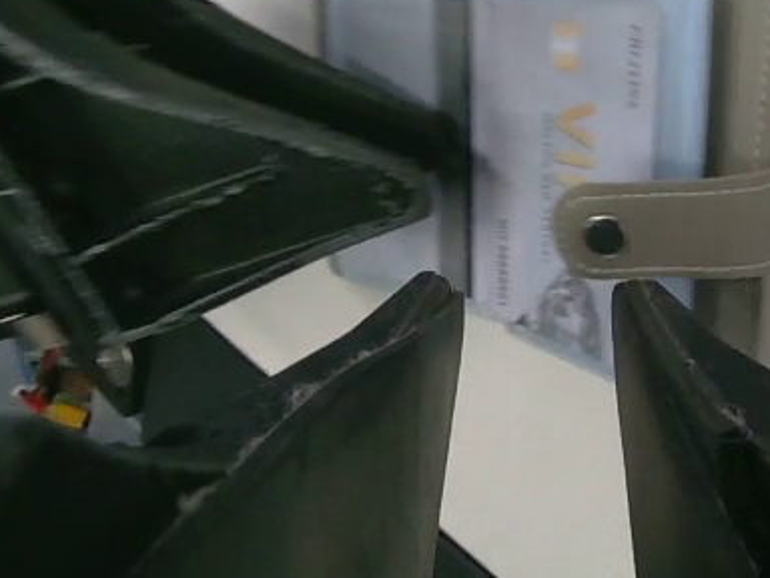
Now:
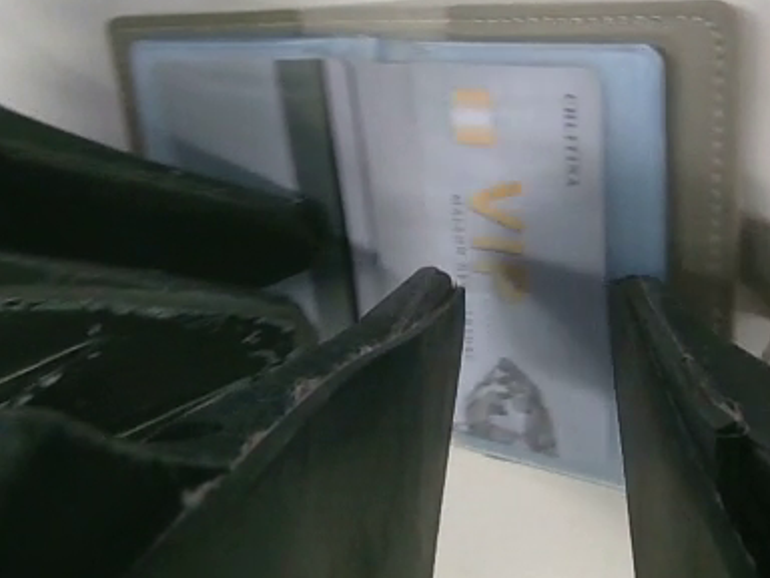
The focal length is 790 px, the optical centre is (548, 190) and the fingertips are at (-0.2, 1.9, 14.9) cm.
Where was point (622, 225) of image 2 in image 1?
[668, 144]
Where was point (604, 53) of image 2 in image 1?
out of view
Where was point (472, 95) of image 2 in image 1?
[566, 27]
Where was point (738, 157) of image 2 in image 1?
out of view
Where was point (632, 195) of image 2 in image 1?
[678, 117]
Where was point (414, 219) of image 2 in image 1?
[516, 134]
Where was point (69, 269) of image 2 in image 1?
[257, 108]
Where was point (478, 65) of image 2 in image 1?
[574, 2]
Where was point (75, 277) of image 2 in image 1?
[261, 114]
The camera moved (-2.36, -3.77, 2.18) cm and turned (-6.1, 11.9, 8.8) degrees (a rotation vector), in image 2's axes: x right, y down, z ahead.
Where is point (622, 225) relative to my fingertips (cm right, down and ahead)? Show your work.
Match in image 1: (668, 144)
Lens distortion: small
Corrected for the turn = (668, 144) rotated by (6.1, -11.9, -8.8) degrees = (489, 54)
Disparity in y = 54 - 225 = -171 px
Pixels from centre = 54 - 190 = -136 px
Depth = (focal length * move down - pixels from centre * move ahead) / disparity = (790 * (-3.77) - (-136) * 2.18) / (-171) = (-2978.3 - (-296.48)) / (-171) = -2681.82 / (-171) = 15.7 cm
Right of the camera = (x - centre x) * depth / focal length = (622 - 548) * 15.7 / 790 = 1.5 cm
Down from the camera = (y - centre y) * depth / focal length = (225 - 190) * 15.7 / 790 = 0.7 cm
Offset = (right, down, depth) - fingertips = (1.5, 0.7, 15.7) - (-0.2, 1.9, 14.9) = (1.7, -1.2, 0.8) cm
Would the fingertips close on that exact spot? maybe
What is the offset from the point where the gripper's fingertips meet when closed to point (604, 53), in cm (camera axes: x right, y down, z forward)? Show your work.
Match in image 1: out of view, so can't triangulate
Estimated depth: about 14.9 cm
Right of the camera = (x - centre x) * depth / focal length = (604 - 548) * 14.9 / 790 = 1.1 cm
Down from the camera = (y - centre y) * depth / focal length = (53 - 190) * 14.9 / 790 = -2.6 cm
Offset = (right, down, depth) - fingertips = (1.1, -2.6, 14.9) - (-0.2, 1.9, 14.9) = (1.3, -4.5, 0.0) cm
Would the fingertips close on that exact spot? no
